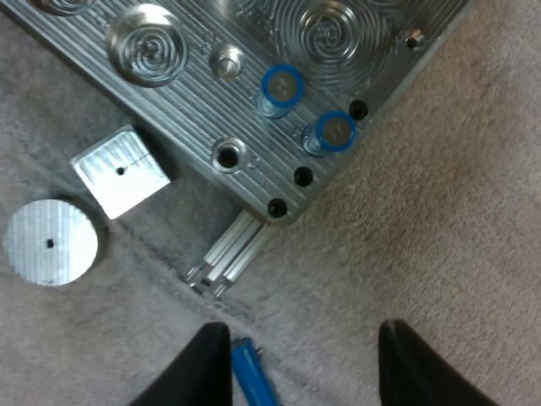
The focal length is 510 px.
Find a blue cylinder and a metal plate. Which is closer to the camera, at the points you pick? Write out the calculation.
Blue cylinder: at (281, 93), depth ≈ 22.2 cm
Metal plate: at (51, 237), depth ≈ 29.0 cm
Comparison: 22.2 < 29.0
Closer: blue cylinder
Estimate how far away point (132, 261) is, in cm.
32.4
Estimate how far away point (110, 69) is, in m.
0.259
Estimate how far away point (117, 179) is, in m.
0.290
